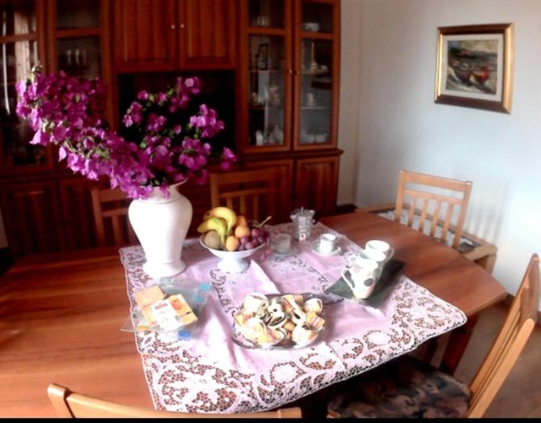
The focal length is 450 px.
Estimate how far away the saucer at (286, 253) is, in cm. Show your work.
Edges: (271, 253), (297, 252)
Physical size ≈ 9.8 cm
Size in pixels = √((297 − 271)² + (253 − 252)²) = 26 px
Depth = focal length × physical size / size in pixels = 450 × 9.8 / 26 = 169.6 cm
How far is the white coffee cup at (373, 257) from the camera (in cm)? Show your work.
Edges: (361, 250), (386, 262)
Physical size ≈ 9.6 cm
Size in pixels = √((386 − 361)² + (262 − 250)²) = 28 px
Depth = focal length × physical size / size in pixels = 450 × 9.6 / 28 = 154.3 cm
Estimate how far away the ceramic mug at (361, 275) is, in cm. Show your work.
Edges: (375, 261), (356, 299)
Physical size ≈ 13.2 cm
Size in pixels = √((375 − 356)² + (299 − 261)²) = 42 px
Depth = focal length × physical size / size in pixels = 450 × 13.2 / 42 = 141.4 cm
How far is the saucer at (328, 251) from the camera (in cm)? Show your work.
Edges: (312, 247), (341, 251)
Physical size ≈ 11.3 cm
Size in pixels = √((341 − 312)² + (251 − 247)²) = 29 px
Depth = focal length × physical size / size in pixels = 450 × 11.3 / 29 = 175.3 cm
